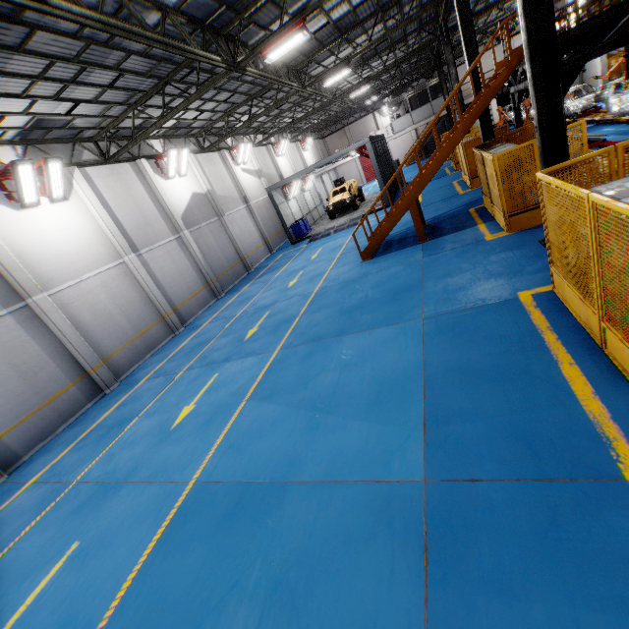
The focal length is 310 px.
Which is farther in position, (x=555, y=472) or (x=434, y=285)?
(x=434, y=285)

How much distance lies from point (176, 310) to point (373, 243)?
10174 mm

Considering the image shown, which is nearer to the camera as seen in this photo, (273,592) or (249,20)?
(273,592)

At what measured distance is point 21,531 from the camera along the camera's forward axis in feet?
21.3

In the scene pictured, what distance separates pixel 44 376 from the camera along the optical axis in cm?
1043

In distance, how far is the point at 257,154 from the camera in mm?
26969

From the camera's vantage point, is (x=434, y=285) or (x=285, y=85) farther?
(x=285, y=85)

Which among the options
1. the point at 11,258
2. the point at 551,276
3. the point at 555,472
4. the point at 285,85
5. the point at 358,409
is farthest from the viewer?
the point at 285,85

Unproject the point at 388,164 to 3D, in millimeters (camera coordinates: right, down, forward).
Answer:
(6153, -12428, 26078)

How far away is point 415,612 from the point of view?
9.36 ft

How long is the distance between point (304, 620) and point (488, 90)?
1260 centimetres

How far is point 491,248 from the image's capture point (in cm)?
890

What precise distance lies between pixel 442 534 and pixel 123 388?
11.9 m

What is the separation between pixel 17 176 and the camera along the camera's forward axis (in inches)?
406

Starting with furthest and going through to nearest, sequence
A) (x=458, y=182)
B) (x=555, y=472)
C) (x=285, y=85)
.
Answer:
(x=458, y=182) → (x=285, y=85) → (x=555, y=472)

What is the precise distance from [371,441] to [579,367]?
307 cm

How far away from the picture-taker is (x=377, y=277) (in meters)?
10.6

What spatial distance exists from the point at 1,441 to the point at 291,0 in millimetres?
16891

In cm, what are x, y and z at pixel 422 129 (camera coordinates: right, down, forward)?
(1432, -2465, 4184)

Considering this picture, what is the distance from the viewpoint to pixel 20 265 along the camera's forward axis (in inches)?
408

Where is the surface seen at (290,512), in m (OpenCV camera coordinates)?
(-0.33, 2.69, 4.27)

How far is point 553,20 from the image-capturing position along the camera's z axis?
5.74 m

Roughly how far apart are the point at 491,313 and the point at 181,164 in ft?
58.6
